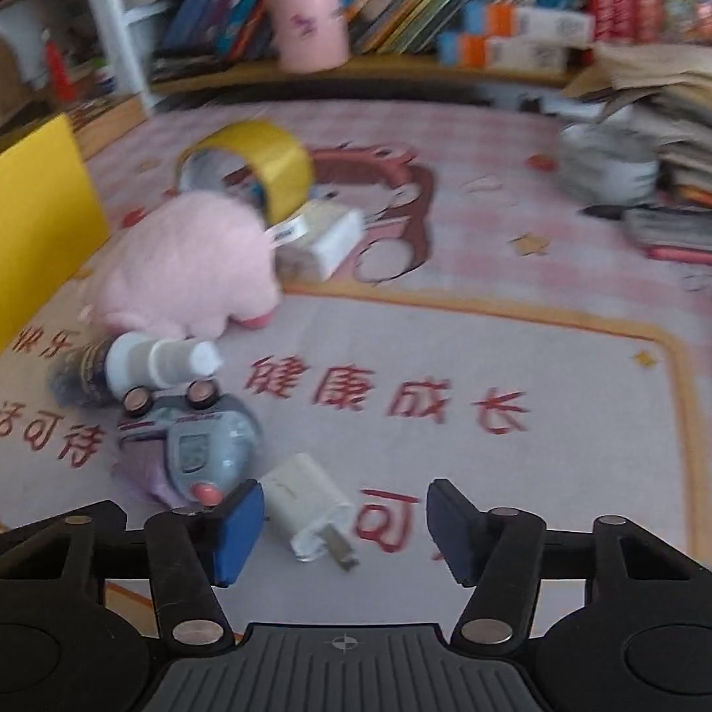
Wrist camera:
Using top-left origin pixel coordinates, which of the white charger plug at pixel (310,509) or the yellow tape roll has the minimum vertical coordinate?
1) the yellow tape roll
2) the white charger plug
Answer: 1)
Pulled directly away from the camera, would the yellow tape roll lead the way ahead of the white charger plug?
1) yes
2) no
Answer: 1)
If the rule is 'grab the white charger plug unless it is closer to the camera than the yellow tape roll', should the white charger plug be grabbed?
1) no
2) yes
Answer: 1)
